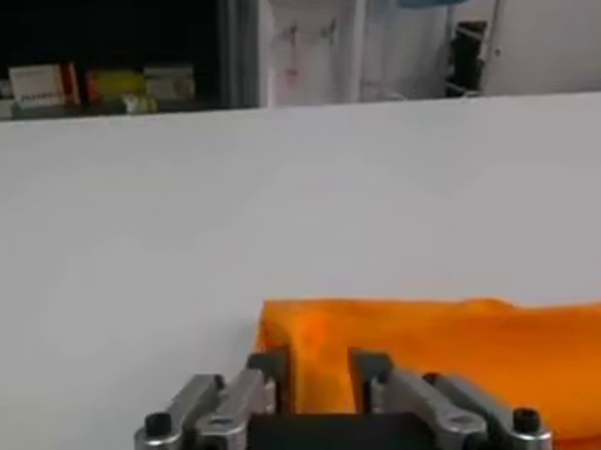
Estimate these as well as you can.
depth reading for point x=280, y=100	1.549 metres
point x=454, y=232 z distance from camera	0.381 metres
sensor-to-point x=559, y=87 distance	2.183 metres
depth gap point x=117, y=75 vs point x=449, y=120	1.060 metres
